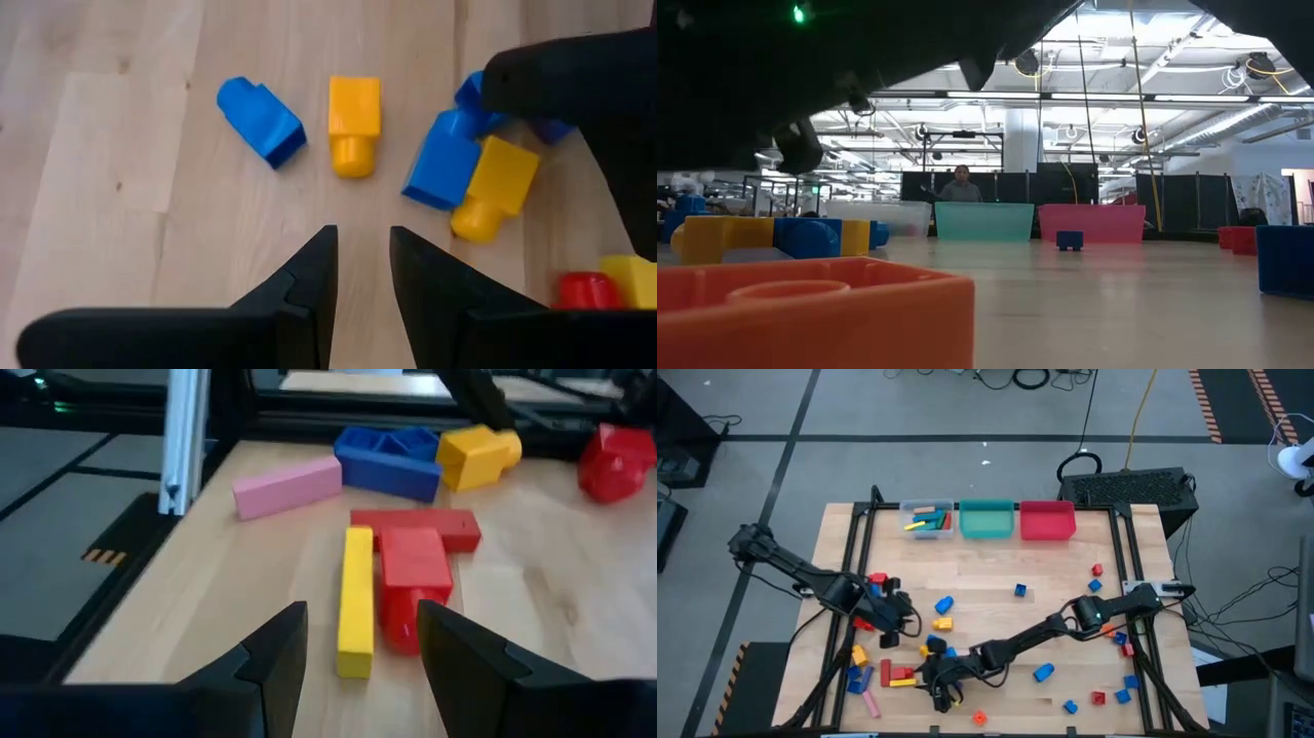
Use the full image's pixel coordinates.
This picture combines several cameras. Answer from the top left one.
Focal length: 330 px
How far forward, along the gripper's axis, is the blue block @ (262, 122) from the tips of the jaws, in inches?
4.1 inches
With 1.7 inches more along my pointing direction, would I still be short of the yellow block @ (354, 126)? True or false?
True
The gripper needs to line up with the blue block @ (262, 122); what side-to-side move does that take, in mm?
Left by 52 millimetres
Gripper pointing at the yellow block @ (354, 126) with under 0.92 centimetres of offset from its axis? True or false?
False
